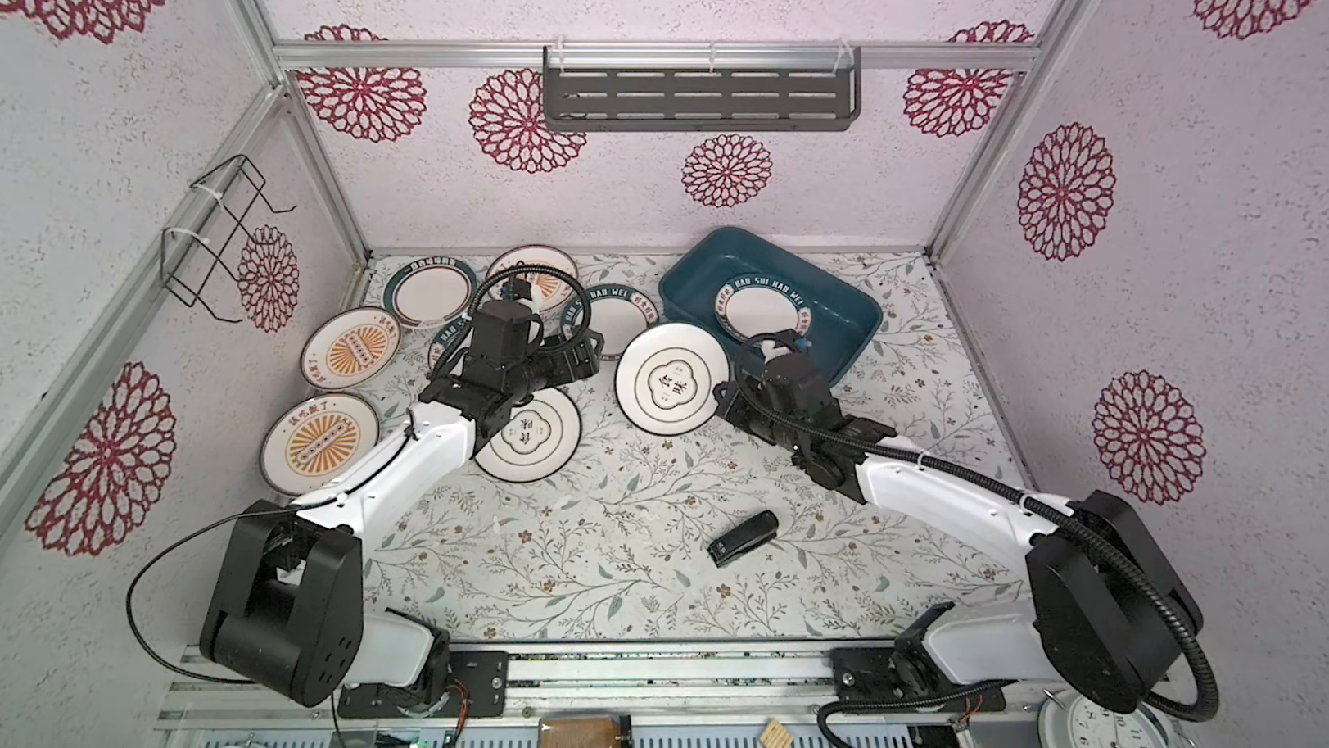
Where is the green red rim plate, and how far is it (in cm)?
(423, 292), 117.0 cm
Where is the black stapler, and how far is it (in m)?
(767, 522), 0.849 m
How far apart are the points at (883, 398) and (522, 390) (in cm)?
63.7
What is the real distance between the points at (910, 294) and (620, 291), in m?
0.56
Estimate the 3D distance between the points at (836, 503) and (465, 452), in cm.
58.4
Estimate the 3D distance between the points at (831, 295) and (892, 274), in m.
0.19
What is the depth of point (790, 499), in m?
0.91
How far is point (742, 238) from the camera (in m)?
1.18
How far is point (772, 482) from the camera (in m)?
0.93
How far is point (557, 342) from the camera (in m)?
0.77
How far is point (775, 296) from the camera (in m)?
1.16
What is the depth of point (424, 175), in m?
1.15
